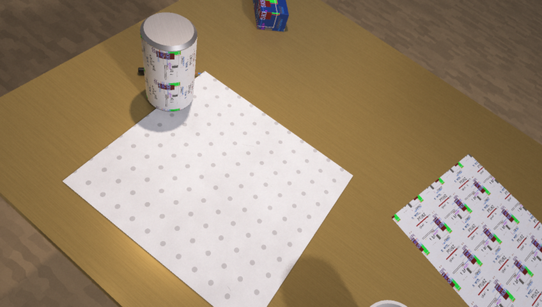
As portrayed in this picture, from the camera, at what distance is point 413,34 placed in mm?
2270

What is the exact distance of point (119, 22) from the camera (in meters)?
1.78

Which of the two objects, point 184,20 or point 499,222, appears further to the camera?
point 499,222

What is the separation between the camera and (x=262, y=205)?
0.48m

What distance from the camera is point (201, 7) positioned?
2.148ft

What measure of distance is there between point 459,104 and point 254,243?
474 mm

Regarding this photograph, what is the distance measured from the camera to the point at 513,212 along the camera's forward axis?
56.5cm

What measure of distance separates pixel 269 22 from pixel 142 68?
24.1 centimetres

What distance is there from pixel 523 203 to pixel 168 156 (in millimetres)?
549

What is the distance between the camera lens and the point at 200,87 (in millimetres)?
556

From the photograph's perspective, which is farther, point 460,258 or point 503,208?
point 503,208

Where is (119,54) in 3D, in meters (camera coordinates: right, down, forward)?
(-0.231, -0.150, 0.557)

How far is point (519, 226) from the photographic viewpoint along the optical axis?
1.814 feet

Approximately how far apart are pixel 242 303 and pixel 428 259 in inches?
10.13

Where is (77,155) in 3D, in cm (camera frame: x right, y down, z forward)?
(-24.3, 0.3, 45.8)

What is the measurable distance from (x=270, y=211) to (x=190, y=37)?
23.6 centimetres

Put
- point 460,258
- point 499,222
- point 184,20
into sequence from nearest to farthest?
point 184,20, point 460,258, point 499,222

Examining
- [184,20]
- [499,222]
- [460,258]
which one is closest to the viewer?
[184,20]

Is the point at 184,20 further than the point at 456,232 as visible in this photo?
No

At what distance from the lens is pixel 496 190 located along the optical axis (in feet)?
1.91

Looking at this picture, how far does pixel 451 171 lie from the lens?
0.58m

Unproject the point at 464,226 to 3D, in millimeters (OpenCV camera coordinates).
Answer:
(280, 106, 530)

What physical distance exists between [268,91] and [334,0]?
6.343ft
